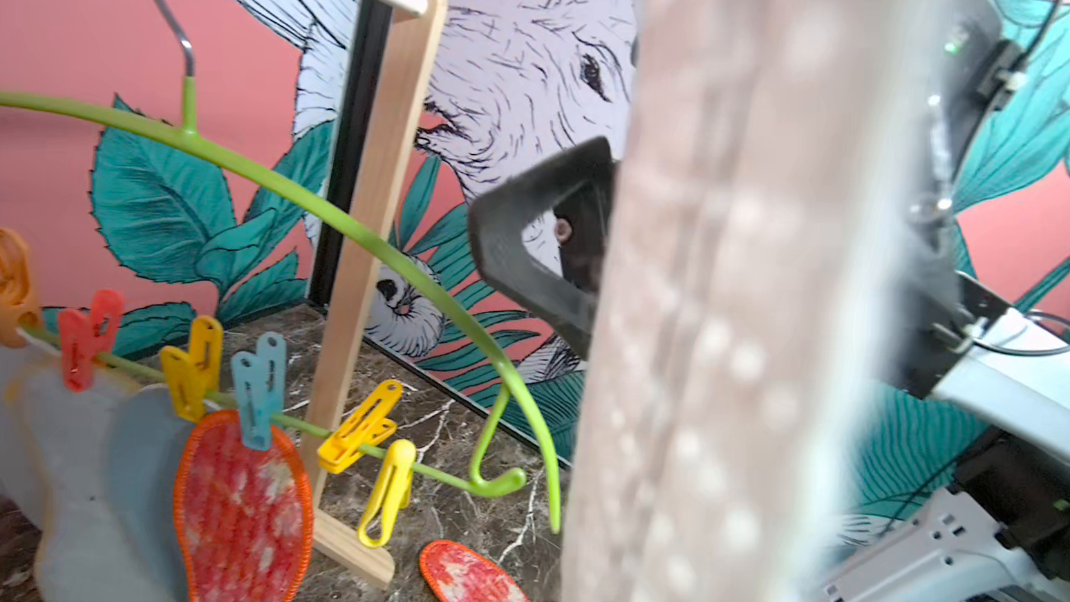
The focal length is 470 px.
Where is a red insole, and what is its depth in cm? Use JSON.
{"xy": [242, 489], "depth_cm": 25.8}
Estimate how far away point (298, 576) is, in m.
0.287
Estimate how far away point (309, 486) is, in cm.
26.2
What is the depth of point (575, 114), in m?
0.622
